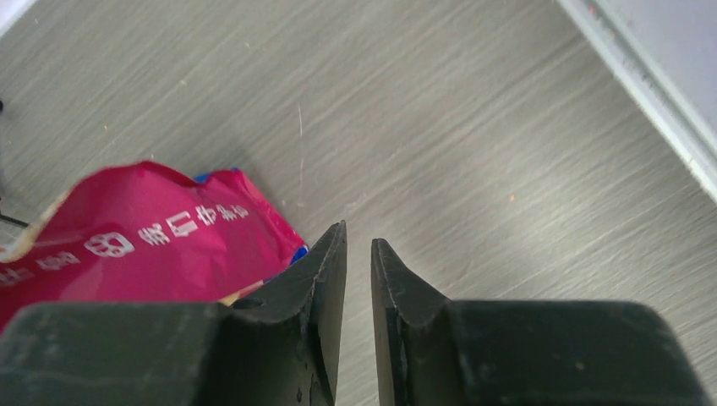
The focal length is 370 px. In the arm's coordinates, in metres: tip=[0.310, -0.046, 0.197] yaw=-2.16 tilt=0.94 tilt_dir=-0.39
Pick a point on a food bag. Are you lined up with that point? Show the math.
Food bag: at (150, 236)
Spot straight below the gripper: (409, 229)
Offset right in the picture ~ -0.141 m
Offset up in the picture ~ -0.001 m
Picture right, in the arm's axes = (cos(yaw), sin(yaw)) = (cos(-2.16), sin(-2.16)) = (-0.556, -0.831)
Picture up, in the arm's axes = (-sin(yaw), cos(yaw)) = (0.831, -0.556)
Move = offset right * picture right + offset up * picture up = -0.141 * (-0.556, -0.831) + (-0.001) * (0.831, -0.556) = (0.078, 0.118) m
Goal = tip + move = (0.310, -0.046) + (0.078, 0.118) = (0.388, 0.072) m
Distance to move = sqrt(0.078**2 + 0.118**2) = 0.141 m
Lined up (within 0.02 m)? 0.141 >= 0.02, so no
